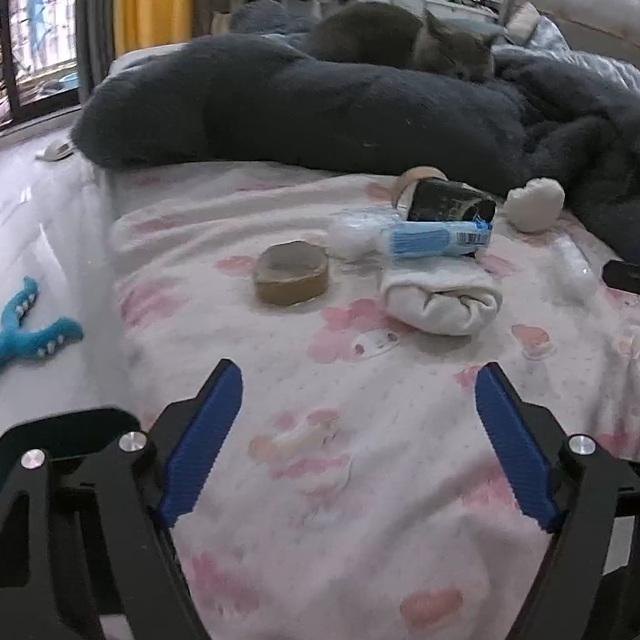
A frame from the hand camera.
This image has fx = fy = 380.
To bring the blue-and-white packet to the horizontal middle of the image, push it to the left.
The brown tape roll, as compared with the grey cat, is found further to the left in the image.
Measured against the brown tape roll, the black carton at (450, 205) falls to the right in the image.
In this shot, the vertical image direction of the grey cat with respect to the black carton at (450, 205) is up.
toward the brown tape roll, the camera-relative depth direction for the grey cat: closer
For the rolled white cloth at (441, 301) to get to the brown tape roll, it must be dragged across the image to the left.
